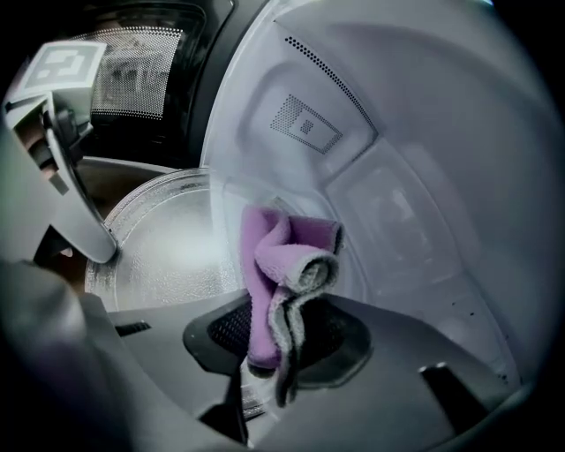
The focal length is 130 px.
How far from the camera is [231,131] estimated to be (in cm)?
13.5

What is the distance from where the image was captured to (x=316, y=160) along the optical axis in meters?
0.252

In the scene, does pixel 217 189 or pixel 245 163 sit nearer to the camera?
pixel 217 189

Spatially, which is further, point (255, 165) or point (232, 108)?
point (255, 165)

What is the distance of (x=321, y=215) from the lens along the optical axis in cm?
25.6

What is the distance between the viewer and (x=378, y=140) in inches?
7.83

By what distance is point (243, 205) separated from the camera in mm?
159

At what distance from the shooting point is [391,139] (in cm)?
17.3

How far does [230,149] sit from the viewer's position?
6.15 inches

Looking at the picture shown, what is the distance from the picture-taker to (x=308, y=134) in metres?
0.199

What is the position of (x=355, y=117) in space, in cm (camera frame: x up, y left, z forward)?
(17.0, -11.5, 16.2)

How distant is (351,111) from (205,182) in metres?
0.228

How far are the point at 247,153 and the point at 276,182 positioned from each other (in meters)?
0.072

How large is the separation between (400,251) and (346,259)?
102 mm

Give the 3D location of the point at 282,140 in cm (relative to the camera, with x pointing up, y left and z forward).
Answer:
(13.6, 0.0, 19.6)

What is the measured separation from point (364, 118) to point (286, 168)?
0.157 m

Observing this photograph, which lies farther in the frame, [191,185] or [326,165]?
[326,165]
